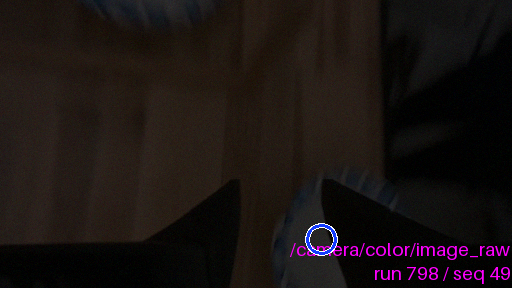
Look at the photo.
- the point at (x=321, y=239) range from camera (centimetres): 29.8
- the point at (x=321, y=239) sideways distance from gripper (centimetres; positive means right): 6.2
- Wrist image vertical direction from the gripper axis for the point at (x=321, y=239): down
